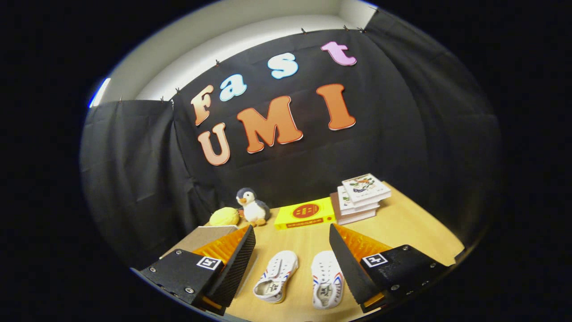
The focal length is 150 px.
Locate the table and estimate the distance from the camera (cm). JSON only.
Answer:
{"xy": [402, 223], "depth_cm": 34.9}

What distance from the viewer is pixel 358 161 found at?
2.566ft

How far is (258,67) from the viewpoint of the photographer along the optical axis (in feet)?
2.517

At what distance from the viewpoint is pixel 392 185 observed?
75.7 centimetres

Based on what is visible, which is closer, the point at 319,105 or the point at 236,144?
the point at 319,105

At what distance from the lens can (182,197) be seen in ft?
3.159

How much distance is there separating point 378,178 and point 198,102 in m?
1.490

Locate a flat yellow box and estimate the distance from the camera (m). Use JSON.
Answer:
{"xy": [305, 213], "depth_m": 0.594}

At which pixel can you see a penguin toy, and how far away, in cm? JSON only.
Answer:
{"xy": [252, 206], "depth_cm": 67.0}

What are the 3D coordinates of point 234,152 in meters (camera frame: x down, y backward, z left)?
(-0.114, -0.930, 0.376)

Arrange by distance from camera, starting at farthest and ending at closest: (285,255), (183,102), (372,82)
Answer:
(183,102) > (372,82) > (285,255)

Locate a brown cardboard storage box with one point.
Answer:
[208, 236]

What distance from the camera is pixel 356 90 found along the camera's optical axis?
689 millimetres

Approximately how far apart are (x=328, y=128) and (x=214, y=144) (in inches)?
31.41

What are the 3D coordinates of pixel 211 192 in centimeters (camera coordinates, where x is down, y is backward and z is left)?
(24.2, -107.7, 65.8)

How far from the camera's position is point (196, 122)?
3.194 ft

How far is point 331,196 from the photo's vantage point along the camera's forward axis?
0.697m

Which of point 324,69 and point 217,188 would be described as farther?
point 217,188

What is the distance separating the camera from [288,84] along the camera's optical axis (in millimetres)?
758

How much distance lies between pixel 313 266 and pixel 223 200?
987 millimetres

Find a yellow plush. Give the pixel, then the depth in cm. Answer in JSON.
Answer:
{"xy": [225, 216], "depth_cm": 64.6}

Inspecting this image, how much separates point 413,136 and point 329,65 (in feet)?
2.395
